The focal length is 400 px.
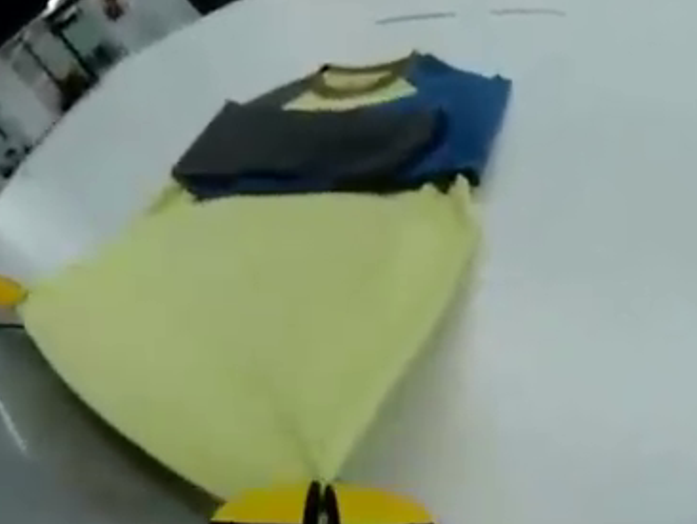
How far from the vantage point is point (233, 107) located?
46.8 centimetres

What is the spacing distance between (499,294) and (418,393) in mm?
73

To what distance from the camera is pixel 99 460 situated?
0.813 feet

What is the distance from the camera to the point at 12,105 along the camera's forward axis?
12.418 ft

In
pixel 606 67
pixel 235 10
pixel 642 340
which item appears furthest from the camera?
pixel 235 10

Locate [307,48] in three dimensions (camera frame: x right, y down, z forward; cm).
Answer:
(-5.8, -33.7, 57.2)

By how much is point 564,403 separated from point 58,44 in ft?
20.320

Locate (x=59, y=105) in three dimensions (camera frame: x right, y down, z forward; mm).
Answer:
(-3899, -2313, 4268)

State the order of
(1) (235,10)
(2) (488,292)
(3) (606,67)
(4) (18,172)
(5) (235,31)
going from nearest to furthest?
(2) (488,292) → (3) (606,67) → (5) (235,31) → (1) (235,10) → (4) (18,172)

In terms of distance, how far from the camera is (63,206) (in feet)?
2.064

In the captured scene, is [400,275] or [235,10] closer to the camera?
[400,275]

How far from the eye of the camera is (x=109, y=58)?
427.9 cm

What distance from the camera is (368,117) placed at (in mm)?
349

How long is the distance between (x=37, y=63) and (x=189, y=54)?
516.6 centimetres

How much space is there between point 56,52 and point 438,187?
6.053 meters

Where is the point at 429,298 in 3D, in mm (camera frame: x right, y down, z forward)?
(44, 19, 218)

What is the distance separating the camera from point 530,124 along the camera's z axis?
0.294 m

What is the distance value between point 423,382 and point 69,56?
6120 mm

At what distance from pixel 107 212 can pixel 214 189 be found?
0.823ft

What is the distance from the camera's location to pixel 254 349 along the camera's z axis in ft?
0.744

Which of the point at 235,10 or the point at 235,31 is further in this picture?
the point at 235,10

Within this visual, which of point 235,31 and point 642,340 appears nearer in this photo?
point 642,340

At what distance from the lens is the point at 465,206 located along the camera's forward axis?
0.256 m
